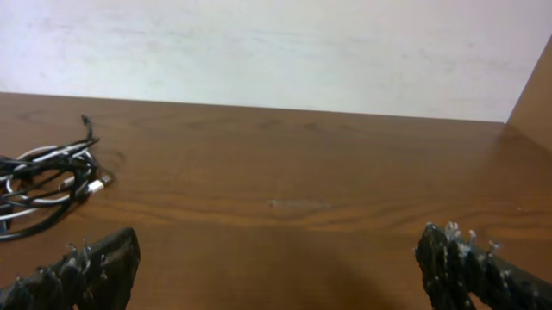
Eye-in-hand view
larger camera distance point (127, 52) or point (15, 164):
Point (127, 52)
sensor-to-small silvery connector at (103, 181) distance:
37.8 cm
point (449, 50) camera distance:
53.2 cm
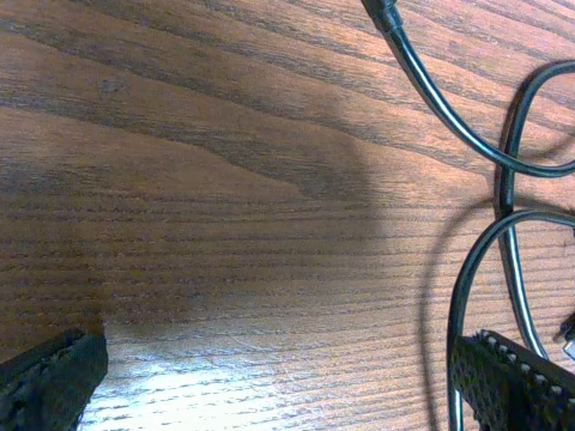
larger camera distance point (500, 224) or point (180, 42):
Point (500, 224)
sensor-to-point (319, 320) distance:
12.4 cm
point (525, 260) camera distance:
16.2 cm
